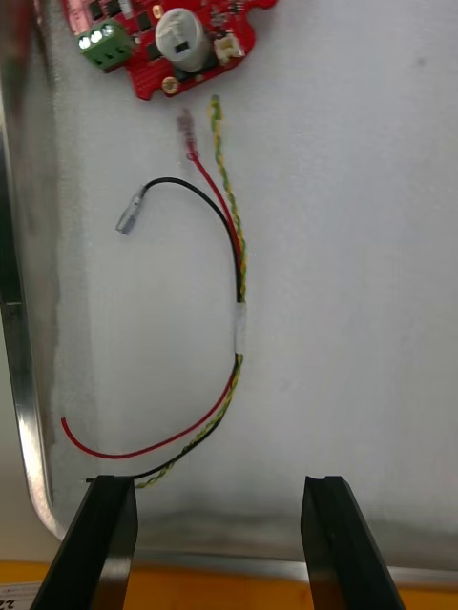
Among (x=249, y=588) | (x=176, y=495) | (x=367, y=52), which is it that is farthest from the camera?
(x=176, y=495)

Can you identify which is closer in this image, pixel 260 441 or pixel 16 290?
pixel 16 290

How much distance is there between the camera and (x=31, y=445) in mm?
169

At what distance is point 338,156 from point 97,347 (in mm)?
138

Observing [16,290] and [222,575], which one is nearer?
[16,290]

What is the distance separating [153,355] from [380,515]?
0.142 metres

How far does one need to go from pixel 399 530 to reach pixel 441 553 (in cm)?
1.9

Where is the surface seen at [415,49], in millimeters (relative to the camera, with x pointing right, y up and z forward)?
(75, 98, 143)

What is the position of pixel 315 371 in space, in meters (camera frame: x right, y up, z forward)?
(0.044, -0.031, 0.177)

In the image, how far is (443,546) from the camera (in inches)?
7.30

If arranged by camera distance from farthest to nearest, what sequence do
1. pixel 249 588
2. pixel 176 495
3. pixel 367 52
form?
pixel 176 495 → pixel 249 588 → pixel 367 52

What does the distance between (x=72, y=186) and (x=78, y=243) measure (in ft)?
0.082

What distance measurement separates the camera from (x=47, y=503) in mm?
175

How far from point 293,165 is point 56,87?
10.4 cm

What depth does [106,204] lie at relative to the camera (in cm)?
16.6

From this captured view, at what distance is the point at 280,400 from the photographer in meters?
0.181

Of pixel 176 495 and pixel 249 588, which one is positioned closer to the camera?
pixel 249 588

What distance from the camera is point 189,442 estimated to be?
0.621ft

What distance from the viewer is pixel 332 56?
146 millimetres

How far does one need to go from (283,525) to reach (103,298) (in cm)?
14.4

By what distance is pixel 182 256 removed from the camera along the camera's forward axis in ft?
0.553

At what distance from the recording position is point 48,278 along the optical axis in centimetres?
17.0

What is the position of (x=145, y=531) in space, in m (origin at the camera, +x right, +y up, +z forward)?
(-0.039, -0.116, 0.192)
